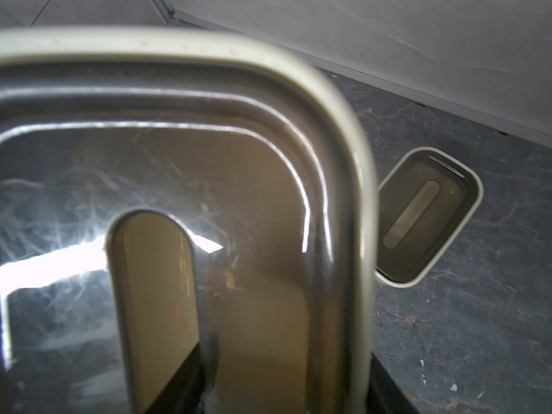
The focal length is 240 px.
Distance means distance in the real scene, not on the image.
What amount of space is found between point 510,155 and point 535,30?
180mm

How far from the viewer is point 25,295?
79mm

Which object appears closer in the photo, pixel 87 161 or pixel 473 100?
pixel 87 161

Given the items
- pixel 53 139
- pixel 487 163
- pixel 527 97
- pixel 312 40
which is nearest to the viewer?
pixel 53 139

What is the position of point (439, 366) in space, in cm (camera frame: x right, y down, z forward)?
(24.8, 22.6, 35.0)

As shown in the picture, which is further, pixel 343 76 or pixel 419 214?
pixel 343 76

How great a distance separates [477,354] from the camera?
1.121ft

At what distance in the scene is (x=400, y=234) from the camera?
1.142 feet

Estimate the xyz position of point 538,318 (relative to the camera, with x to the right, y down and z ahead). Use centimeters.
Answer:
(38.3, 15.1, 33.2)

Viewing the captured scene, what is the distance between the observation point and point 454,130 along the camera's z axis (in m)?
0.418

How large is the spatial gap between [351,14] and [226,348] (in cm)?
49.2

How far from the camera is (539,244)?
1.150 feet

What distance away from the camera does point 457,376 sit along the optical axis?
34.2 centimetres

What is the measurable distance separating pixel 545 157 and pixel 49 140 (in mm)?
591

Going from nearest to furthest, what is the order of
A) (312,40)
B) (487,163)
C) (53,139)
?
(53,139) → (487,163) → (312,40)

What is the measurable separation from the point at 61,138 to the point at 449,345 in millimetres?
482

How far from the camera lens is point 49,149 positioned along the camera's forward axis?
0.064 metres

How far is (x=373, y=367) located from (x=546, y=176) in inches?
20.10

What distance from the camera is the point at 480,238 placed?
1.221 ft

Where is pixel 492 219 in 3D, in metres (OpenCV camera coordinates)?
(0.351, 0.019, 0.373)

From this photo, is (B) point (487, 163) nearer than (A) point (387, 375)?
No

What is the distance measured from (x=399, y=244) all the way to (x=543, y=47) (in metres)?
0.287

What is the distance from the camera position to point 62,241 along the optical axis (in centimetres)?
7.2
